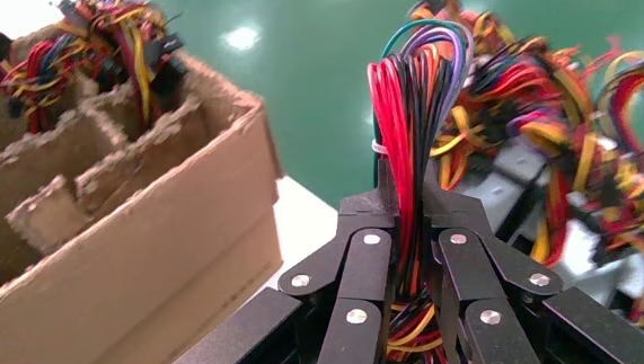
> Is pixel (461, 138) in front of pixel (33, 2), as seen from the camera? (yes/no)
Yes.
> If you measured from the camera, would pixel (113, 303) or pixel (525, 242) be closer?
pixel (525, 242)
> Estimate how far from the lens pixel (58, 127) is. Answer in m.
0.491
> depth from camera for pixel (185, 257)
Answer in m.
0.469
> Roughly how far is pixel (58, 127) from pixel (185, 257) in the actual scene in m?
0.175
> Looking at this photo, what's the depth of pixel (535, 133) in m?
0.238
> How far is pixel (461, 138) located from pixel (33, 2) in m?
1.107
